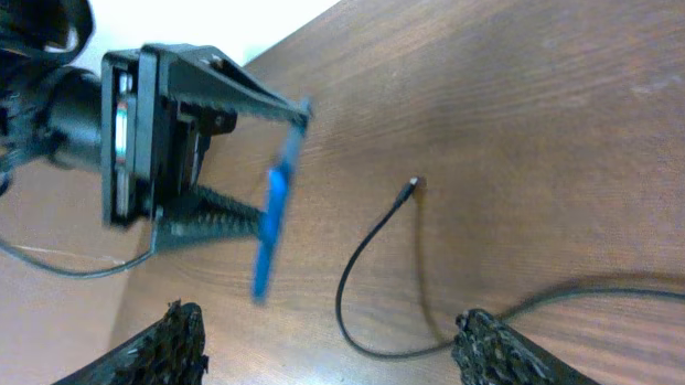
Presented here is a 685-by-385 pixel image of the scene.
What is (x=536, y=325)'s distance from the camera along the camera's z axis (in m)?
0.22

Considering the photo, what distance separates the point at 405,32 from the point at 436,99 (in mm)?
107

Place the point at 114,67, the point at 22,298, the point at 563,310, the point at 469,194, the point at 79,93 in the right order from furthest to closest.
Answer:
the point at 22,298, the point at 469,194, the point at 563,310, the point at 79,93, the point at 114,67

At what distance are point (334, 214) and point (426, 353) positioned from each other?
16.6cm

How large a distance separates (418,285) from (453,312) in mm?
35

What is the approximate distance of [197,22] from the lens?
60.5cm

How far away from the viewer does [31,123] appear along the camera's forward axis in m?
0.18

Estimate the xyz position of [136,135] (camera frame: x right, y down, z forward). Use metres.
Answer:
(-0.104, -0.029, 0.178)

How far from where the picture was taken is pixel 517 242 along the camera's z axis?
239mm

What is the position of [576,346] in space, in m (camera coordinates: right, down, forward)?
(0.130, 0.086, 0.200)

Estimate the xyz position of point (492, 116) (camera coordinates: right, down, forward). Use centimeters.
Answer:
(11.7, -5.9, 28.0)

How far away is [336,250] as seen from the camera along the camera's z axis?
359mm

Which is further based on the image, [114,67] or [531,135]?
[531,135]

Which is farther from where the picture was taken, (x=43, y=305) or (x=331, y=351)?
(x=43, y=305)

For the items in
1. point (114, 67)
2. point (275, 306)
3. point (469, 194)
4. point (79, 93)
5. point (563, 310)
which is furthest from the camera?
point (275, 306)

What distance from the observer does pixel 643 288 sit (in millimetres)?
187

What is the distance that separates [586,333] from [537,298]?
0.03 meters

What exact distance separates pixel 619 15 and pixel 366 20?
0.903 ft

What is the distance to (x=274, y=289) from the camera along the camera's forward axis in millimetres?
414

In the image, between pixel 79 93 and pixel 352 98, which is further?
pixel 352 98

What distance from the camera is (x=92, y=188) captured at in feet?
2.60

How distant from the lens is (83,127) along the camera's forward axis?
18.4cm

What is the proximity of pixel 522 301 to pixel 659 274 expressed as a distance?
2.75 inches
